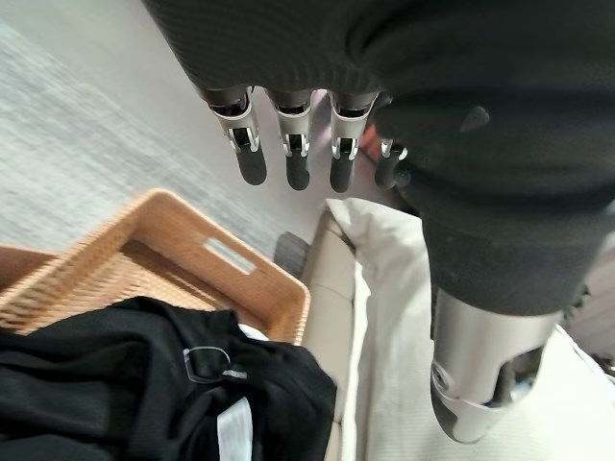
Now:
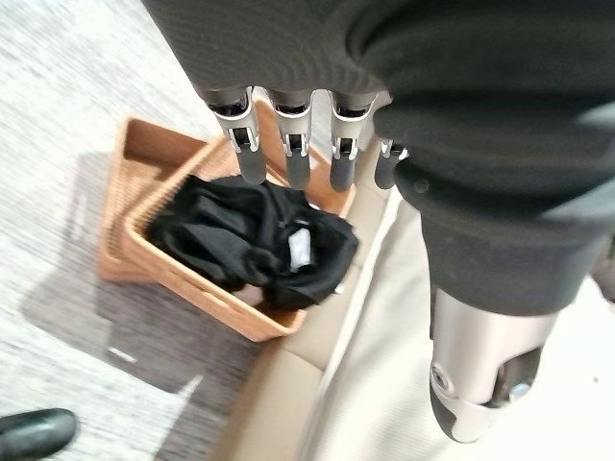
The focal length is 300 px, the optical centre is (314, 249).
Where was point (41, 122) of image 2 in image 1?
out of view
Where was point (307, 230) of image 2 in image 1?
[245, 402]
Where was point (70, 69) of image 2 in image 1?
out of view
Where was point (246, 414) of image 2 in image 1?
out of view
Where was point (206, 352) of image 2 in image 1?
out of view
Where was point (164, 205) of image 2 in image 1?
out of view
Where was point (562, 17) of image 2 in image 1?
on the gripper
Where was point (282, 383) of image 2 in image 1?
out of view
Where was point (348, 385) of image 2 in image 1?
out of view
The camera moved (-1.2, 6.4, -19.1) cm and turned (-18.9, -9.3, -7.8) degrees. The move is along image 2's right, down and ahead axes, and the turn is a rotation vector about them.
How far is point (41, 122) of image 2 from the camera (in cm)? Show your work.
In image 1: out of view, so can't triangulate
Estimated depth ~ 53.3 cm
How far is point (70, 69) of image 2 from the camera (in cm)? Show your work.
In image 1: out of view, so can't triangulate
Estimated depth ~ 58.8 cm
